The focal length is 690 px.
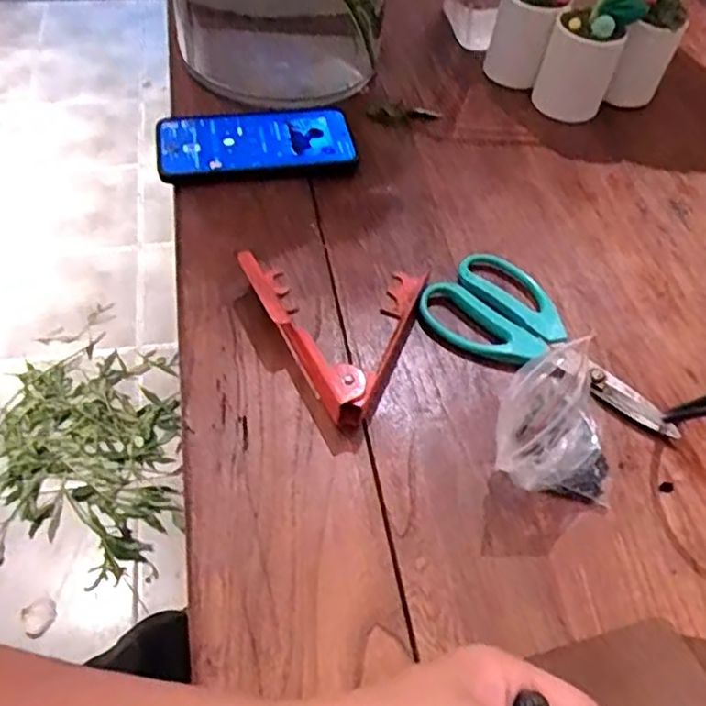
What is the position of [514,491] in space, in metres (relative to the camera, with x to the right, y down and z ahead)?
(0.095, 0.081, 0.404)

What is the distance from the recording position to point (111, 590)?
116.0 centimetres

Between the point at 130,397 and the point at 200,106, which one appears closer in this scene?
the point at 200,106

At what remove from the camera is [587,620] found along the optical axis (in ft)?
1.19

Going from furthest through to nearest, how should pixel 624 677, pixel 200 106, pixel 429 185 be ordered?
pixel 200 106 → pixel 429 185 → pixel 624 677

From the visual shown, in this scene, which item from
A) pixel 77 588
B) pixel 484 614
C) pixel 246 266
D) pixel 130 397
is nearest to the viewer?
pixel 484 614

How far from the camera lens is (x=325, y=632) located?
346 millimetres

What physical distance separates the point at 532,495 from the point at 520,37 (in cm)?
44.4

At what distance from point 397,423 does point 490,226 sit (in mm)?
211

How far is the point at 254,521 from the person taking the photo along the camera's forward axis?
14.78 inches

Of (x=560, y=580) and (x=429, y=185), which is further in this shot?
(x=429, y=185)

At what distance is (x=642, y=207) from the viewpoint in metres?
0.58

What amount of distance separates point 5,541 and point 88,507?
145 mm

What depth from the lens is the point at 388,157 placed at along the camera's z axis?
592mm

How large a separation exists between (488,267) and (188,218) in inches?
8.83

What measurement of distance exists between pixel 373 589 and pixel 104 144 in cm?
183.7

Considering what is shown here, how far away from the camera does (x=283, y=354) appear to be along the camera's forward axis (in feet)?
1.45

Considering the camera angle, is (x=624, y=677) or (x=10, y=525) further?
(x=10, y=525)

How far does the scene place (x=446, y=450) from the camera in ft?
1.38

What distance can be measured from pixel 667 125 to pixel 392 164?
0.30m

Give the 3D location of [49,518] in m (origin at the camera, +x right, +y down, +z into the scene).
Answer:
(-0.542, 0.295, 1.233)

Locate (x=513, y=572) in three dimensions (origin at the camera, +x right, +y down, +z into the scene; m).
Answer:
(0.087, 0.119, 0.374)

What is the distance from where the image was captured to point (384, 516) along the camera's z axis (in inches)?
15.19
